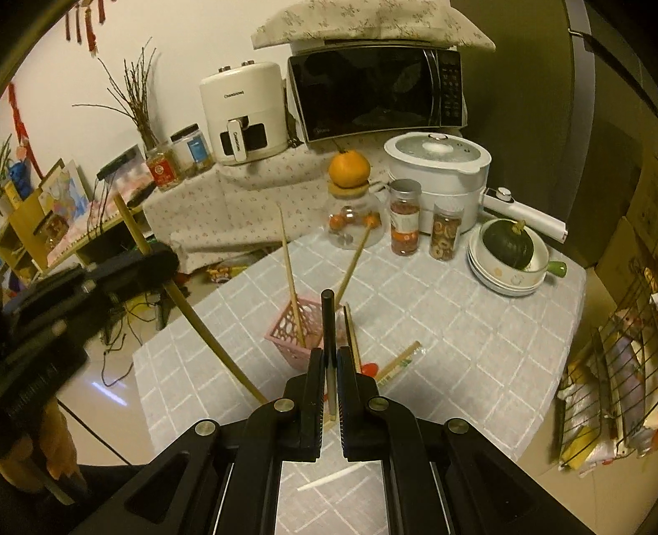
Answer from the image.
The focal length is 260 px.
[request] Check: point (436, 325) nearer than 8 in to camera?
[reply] nope
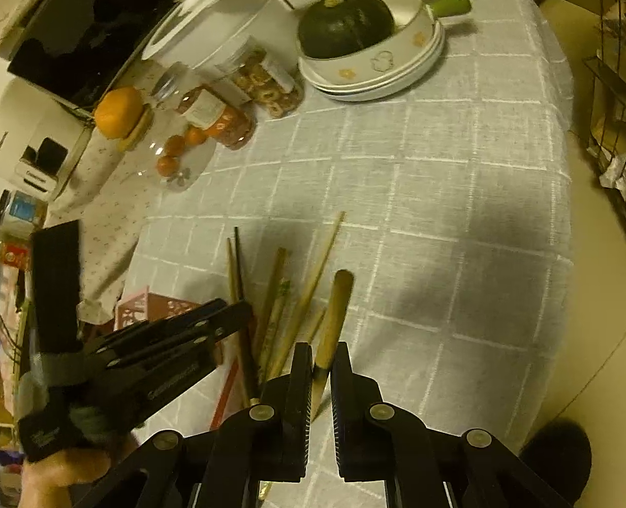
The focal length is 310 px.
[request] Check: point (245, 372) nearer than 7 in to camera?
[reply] nope
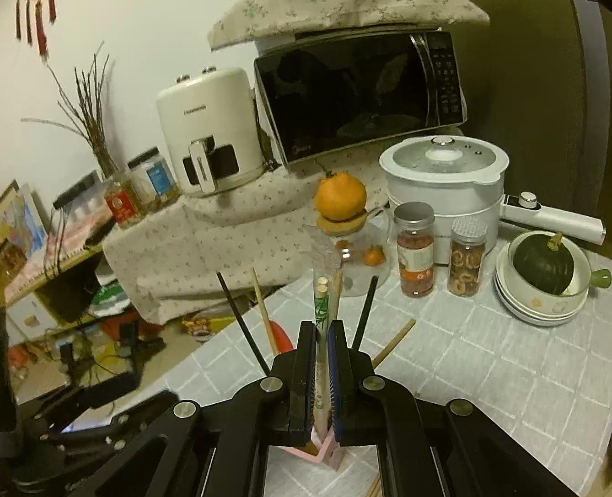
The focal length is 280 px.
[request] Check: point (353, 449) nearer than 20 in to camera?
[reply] yep
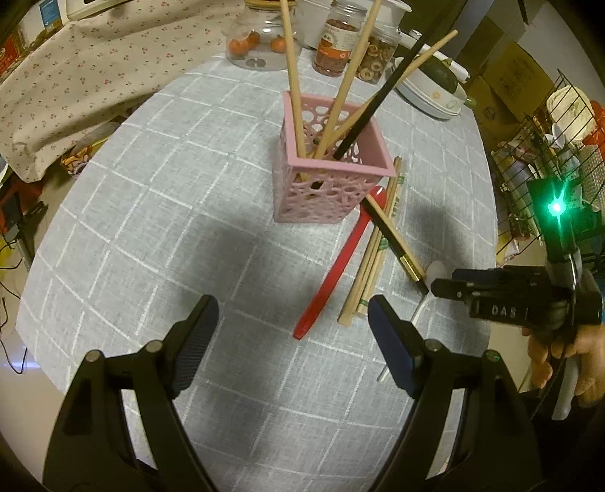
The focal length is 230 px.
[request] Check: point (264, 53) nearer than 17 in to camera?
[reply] yep
